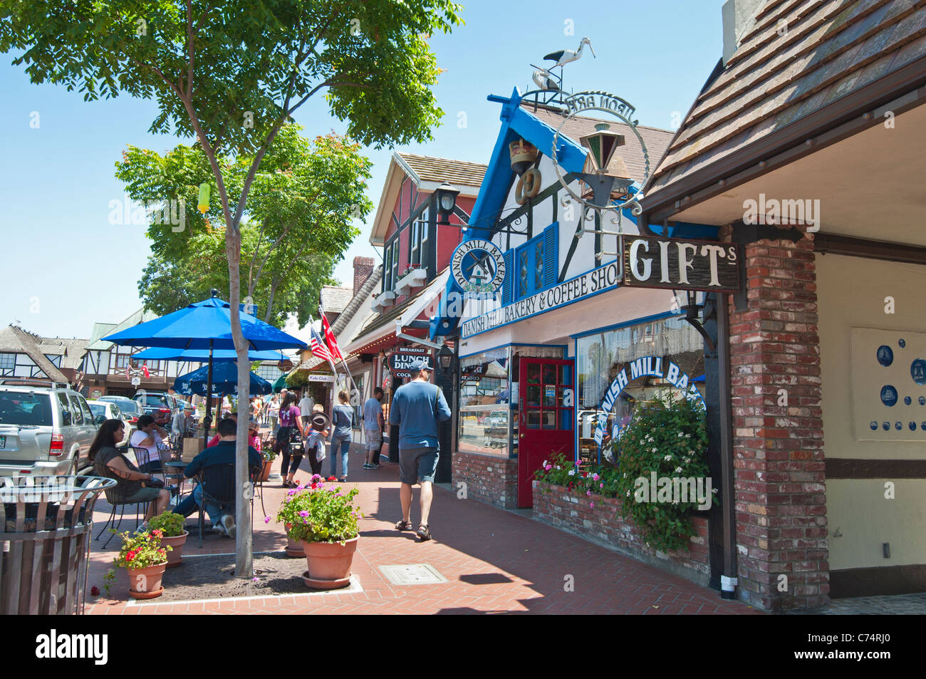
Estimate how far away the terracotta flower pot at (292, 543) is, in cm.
629.7
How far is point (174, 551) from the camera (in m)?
5.672
